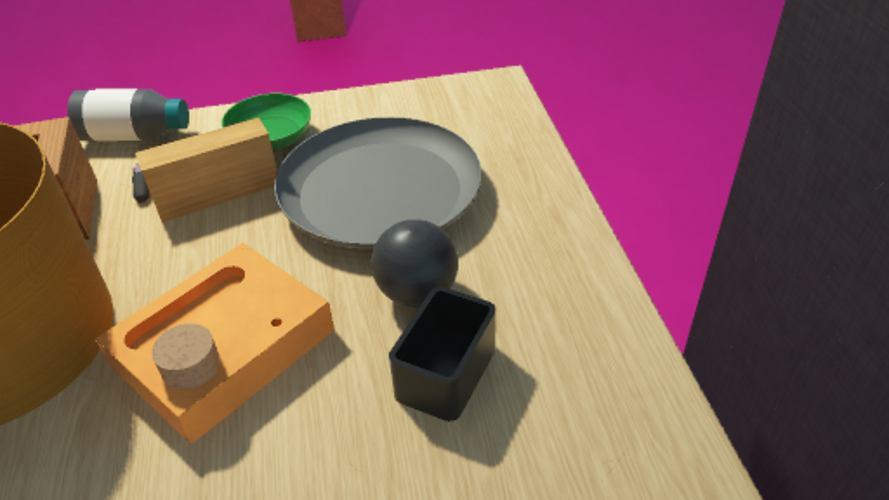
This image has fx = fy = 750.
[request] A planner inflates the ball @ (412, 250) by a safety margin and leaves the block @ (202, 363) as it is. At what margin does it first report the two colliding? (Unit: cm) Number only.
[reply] 3.9
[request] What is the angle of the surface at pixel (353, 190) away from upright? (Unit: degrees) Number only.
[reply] 90
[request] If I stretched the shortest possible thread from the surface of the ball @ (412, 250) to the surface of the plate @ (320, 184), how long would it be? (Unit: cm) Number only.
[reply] 0.7
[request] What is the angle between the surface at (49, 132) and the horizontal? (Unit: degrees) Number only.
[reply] 0
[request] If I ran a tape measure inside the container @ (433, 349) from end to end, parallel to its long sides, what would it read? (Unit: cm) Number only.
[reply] 6.7
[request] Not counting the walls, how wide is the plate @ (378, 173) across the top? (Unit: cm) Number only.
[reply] 18.2
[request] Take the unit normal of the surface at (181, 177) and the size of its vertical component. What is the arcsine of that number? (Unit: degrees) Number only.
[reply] 0
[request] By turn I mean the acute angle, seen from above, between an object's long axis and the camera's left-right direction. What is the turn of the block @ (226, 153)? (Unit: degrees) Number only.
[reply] 27
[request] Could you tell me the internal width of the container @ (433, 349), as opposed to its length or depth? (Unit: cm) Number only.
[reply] 4.2
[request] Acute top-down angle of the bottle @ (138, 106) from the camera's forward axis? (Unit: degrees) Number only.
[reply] 87
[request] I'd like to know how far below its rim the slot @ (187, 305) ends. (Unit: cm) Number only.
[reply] 1.1
